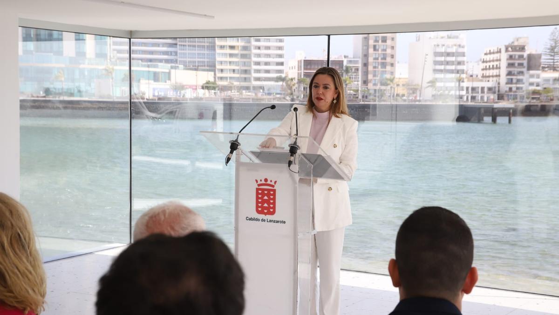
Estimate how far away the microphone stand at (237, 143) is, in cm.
317.0
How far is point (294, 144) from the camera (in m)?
3.045
